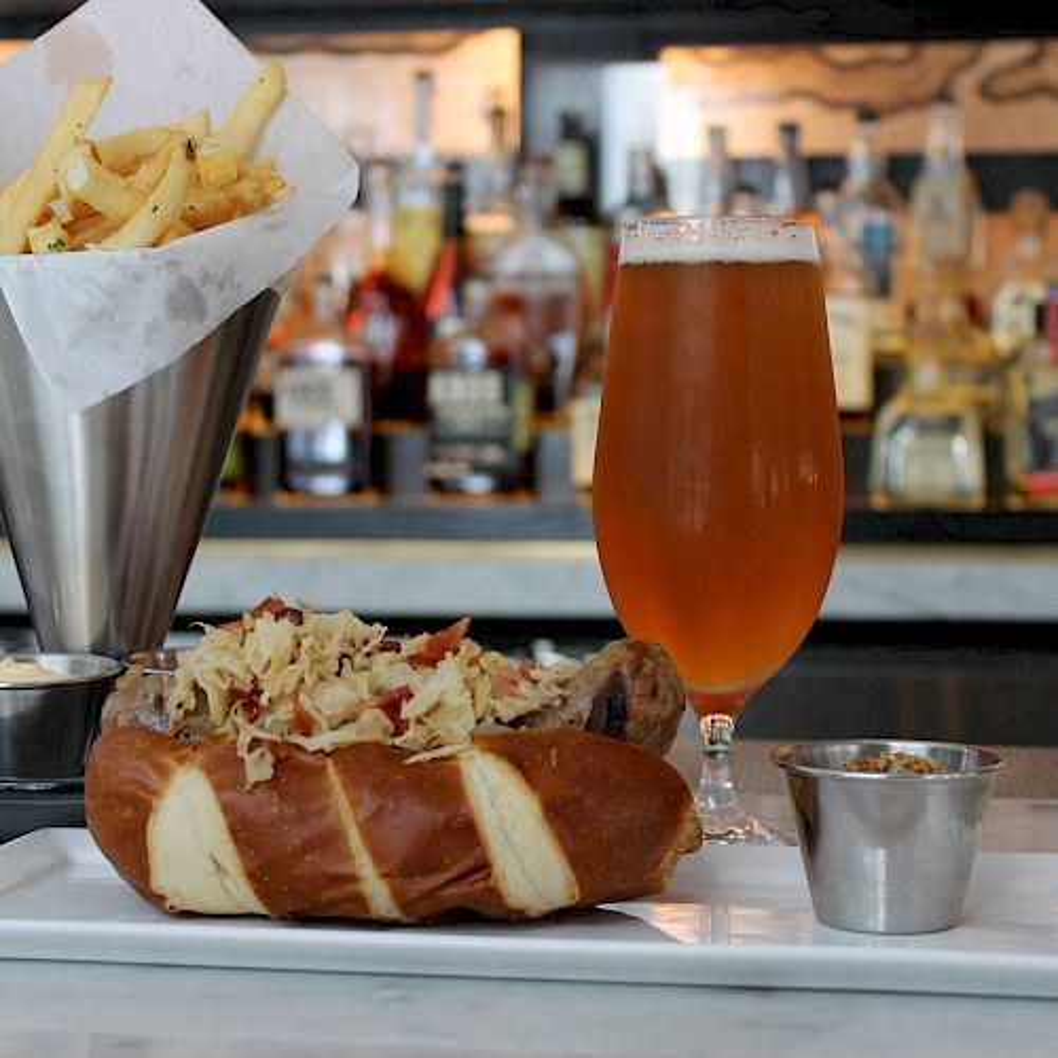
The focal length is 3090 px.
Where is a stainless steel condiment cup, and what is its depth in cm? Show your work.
Position in the image: (887, 832)
Endpoints: (771, 758), (972, 868)
Span in the image = √((972 − 771)² + (868 − 758)²) = 229 px
Physical span ≈ 6.0 cm
Distance = focal length × physical span ÷ span in the image = 3090 × 6.0 ÷ 229 = 81.0 cm
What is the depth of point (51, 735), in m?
1.000
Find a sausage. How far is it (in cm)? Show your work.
Position in the image: (623, 697)
Endpoints: (527, 718), (682, 690)
Span in the image = √((682 − 527)² + (718 − 690)²) = 158 px
Physical span ≈ 4.3 cm
Distance = focal length × physical span ÷ span in the image = 3090 × 4.3 ÷ 158 = 84.1 cm
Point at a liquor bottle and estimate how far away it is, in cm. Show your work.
Position in the image: (472, 377)
Endpoints: (451, 166), (485, 491)
Span in the image = √((485 − 451)² + (491 − 166)²) = 327 px
Physical span ≈ 23.9 cm
Distance = focal length × physical span ÷ span in the image = 3090 × 23.9 ÷ 327 = 225.8 cm
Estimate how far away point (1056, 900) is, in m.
0.848
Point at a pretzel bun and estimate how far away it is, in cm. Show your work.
Position in the image: (390, 826)
Endpoints: (89, 826), (699, 830)
Span in the image = √((699 − 89)² + (830 − 826)²) = 610 px
Physical span ≈ 16.1 cm
Distance = focal length × physical span ÷ span in the image = 3090 × 16.1 ÷ 610 = 81.6 cm
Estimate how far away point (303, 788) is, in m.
0.814
